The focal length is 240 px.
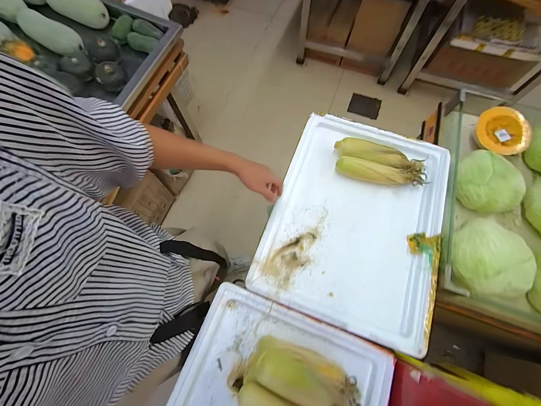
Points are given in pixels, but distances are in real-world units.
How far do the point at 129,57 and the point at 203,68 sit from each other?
4.554 feet

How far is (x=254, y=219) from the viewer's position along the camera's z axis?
1.496 meters

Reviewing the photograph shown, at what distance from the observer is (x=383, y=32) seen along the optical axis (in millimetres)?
1485

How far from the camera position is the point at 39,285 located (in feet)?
0.672

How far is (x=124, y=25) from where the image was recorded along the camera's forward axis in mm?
919

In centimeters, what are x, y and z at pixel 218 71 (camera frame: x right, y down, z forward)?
(-46.5, -119.0, 212.9)

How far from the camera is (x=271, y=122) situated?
2116 mm

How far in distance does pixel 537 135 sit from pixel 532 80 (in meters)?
1.056

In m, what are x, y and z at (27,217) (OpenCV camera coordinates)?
(-0.198, 0.012, 0.192)

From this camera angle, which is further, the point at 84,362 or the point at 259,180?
the point at 259,180

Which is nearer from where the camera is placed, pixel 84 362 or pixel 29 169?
pixel 29 169

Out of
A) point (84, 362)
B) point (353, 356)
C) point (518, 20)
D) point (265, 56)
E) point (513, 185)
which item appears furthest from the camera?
point (265, 56)

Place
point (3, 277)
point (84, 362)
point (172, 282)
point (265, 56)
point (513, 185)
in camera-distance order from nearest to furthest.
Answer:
point (3, 277), point (84, 362), point (172, 282), point (513, 185), point (265, 56)

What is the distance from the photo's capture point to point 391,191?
68.9 cm

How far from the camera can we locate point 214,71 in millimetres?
2127

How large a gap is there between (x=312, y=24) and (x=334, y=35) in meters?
0.237

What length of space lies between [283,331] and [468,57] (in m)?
1.912

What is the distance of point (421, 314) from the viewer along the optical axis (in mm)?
560

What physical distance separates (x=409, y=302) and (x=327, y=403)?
0.301 m

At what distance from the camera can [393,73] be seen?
1865 mm

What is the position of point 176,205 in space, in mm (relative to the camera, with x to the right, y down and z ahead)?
(-583, 14, 1467)

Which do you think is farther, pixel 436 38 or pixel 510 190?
pixel 436 38

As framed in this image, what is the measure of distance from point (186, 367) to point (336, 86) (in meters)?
1.944
